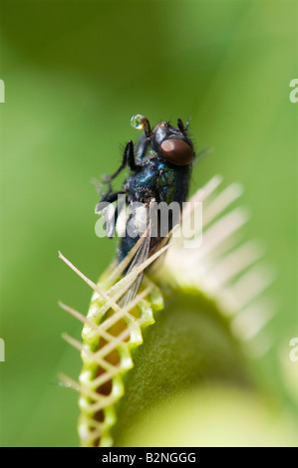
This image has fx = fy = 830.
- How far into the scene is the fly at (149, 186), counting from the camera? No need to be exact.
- Depth: 5 centimetres.
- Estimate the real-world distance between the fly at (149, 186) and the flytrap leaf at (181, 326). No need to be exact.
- About 1 centimetre, straight-line.
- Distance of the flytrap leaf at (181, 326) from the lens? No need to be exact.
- 4 centimetres from the camera.
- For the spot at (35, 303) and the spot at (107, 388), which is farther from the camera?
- The spot at (35, 303), I'd say.
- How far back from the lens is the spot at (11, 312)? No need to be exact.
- Its depth is about 6 centimetres.
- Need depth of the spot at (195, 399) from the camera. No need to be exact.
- Approximately 4 centimetres.
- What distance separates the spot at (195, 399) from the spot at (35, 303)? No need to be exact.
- Around 2 centimetres, point to point.
